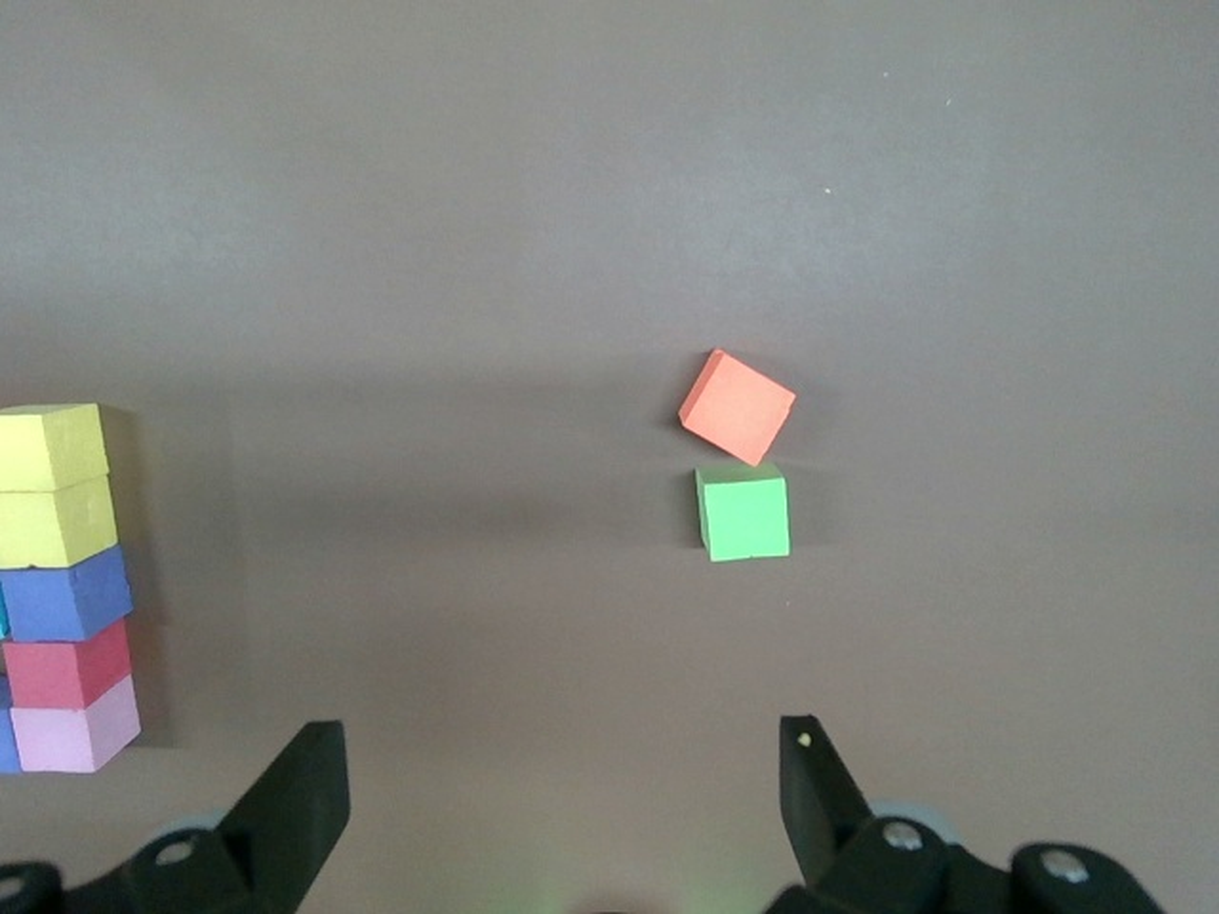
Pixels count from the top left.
If the yellow block seen at (61, 528) were pushed toward the left edge of the photo, would it get horizontally farther from the green cube seen at (743, 499)?
yes
Numbering the items starting from the image's left edge, which gets number 1, the yellow block seen at (61, 528) or the orange block seen at (734, 408)?
the yellow block
